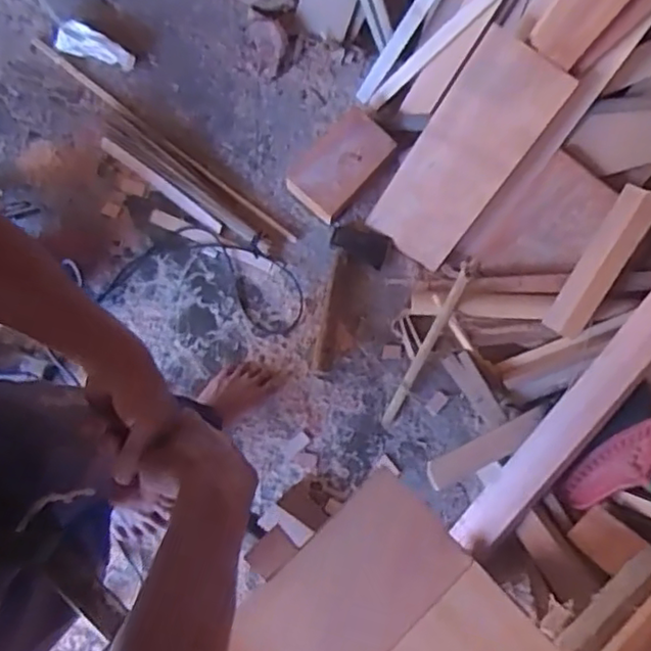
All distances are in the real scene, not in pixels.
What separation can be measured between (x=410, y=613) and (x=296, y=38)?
1210mm

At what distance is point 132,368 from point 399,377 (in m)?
0.813

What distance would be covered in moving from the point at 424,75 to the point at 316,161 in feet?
0.920

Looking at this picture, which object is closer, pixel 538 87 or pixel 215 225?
pixel 538 87

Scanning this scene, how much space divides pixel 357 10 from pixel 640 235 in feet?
2.410

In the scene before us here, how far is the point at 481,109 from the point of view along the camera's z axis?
1201 mm

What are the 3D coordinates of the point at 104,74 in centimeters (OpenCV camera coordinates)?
(-46.8, -53.5, 137.0)

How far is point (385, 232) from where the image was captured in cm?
135.8

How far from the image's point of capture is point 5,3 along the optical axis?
139.2 centimetres

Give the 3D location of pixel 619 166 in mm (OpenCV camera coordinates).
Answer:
(554, -300, 1181)

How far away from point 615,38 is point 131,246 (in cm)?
98.6

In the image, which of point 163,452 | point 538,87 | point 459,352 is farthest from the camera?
point 459,352

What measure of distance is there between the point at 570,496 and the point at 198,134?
1034 millimetres

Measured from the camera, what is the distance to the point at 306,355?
1.321m

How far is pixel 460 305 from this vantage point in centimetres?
124.9

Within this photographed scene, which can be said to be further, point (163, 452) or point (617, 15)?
point (617, 15)

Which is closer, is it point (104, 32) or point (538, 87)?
point (538, 87)

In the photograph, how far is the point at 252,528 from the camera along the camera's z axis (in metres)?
0.596

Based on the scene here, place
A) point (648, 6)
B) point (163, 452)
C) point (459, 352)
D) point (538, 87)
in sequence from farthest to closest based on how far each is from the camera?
point (459, 352) → point (538, 87) → point (648, 6) → point (163, 452)

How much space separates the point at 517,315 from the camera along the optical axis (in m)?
1.263

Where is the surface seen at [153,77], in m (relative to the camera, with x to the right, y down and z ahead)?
(-0.373, -0.540, 1.398)

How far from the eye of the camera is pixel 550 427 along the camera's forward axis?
1.156 metres

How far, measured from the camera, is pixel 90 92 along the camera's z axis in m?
1.375
